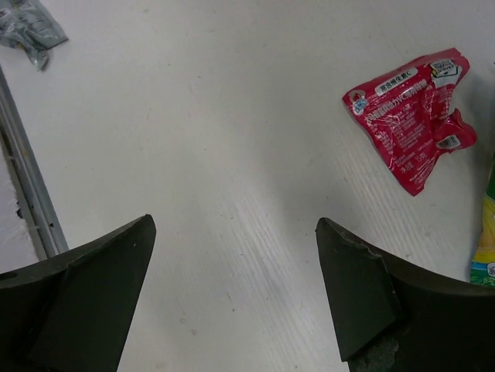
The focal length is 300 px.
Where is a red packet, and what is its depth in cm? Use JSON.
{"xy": [401, 108], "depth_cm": 23.2}
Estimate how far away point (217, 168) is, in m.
0.29
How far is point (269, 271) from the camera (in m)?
0.27
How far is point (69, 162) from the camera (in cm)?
34.0
